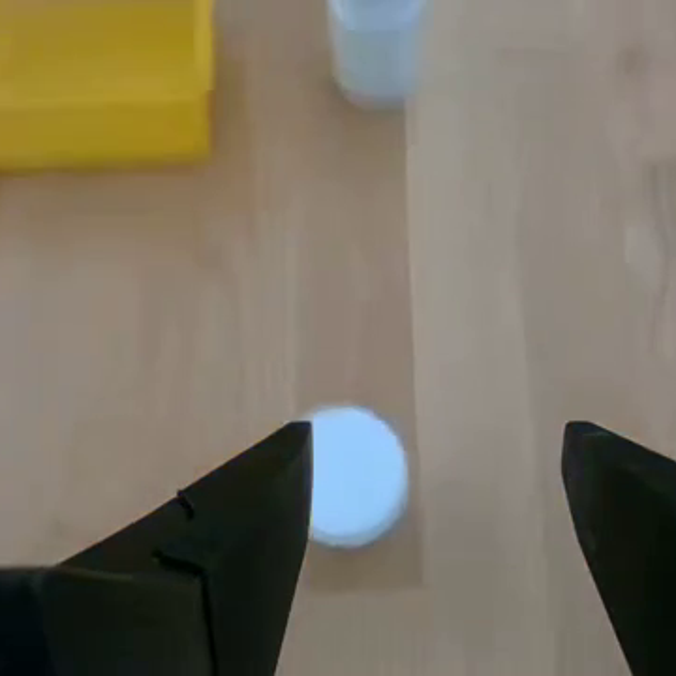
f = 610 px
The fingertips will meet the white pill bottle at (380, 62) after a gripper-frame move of 0.4 inches to the left, 3.0 inches up and 7.7 inches forward.
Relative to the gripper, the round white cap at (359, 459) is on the left.
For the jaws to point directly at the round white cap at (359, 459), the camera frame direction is down.
